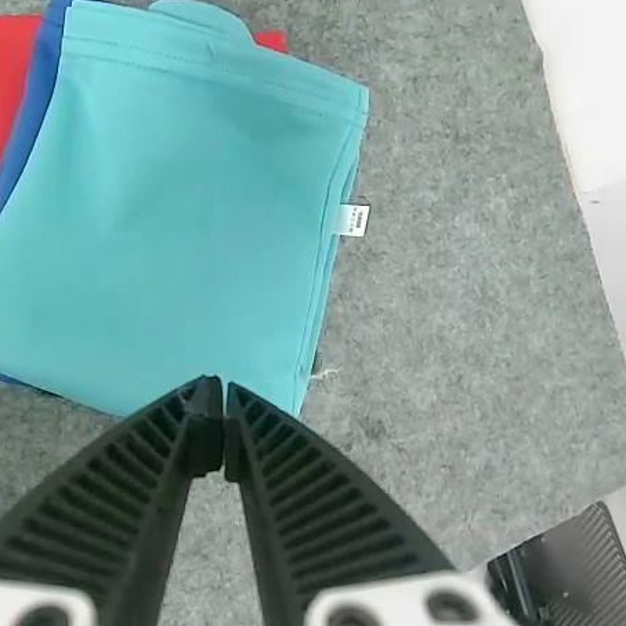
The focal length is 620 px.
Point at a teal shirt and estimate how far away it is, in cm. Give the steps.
Location: (155, 199)
Edge pixels: (107, 413), (221, 8)
Size in pixels = sqrt((221 - 107)^2 + (413 - 8)^2) = 421 px
True size ≈ 17.1 cm
Distance from the camera = focal length * true size / size in pixels = 620 * 17.1 / 421 = 25.2 cm
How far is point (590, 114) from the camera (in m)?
0.413
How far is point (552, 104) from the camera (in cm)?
42.9
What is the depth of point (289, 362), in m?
0.246
